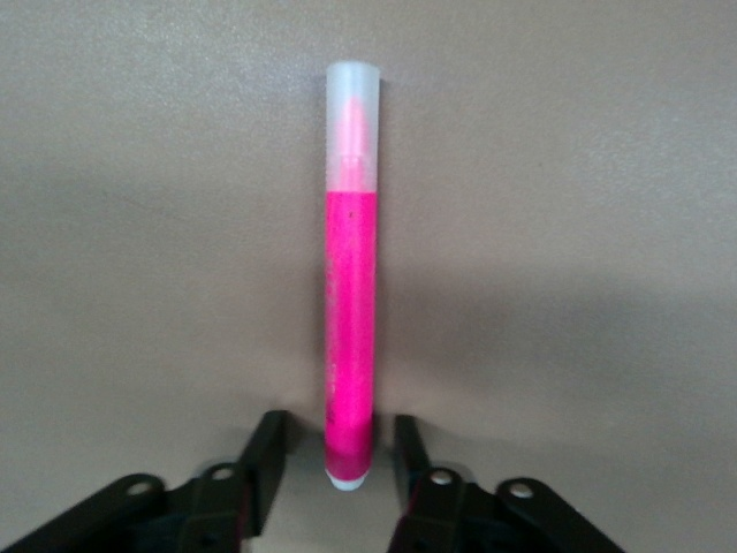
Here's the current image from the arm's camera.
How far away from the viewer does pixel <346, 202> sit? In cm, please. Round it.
About 12 centimeters
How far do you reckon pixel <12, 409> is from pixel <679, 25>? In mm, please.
About 247 millimeters
